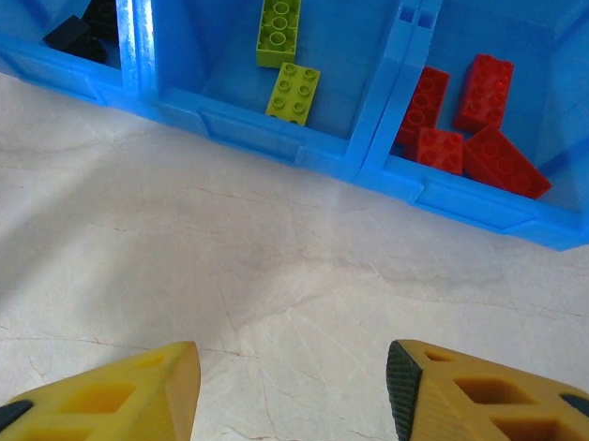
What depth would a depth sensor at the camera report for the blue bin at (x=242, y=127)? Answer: Roughly 24.1 centimetres.
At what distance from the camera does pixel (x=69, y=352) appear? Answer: Roughly 24.4 centimetres.
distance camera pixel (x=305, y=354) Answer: Roughly 25.2 centimetres.
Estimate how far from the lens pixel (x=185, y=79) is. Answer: Roughly 26.9 centimetres.
